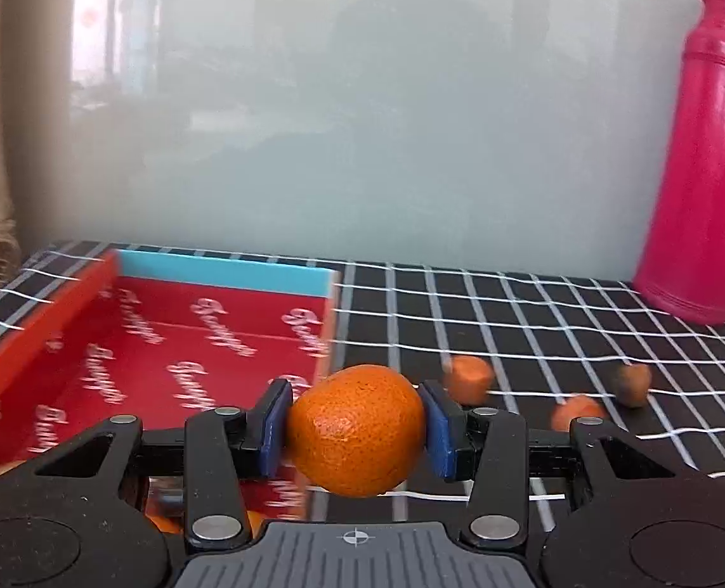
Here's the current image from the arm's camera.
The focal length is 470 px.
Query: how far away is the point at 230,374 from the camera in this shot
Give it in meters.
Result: 0.297m
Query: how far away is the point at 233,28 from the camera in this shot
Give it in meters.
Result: 0.422m
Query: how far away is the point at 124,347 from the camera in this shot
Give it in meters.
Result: 0.304m
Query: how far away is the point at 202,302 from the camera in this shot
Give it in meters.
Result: 0.331m
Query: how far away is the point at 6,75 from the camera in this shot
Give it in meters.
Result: 0.427m
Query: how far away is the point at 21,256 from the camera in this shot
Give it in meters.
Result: 0.528m
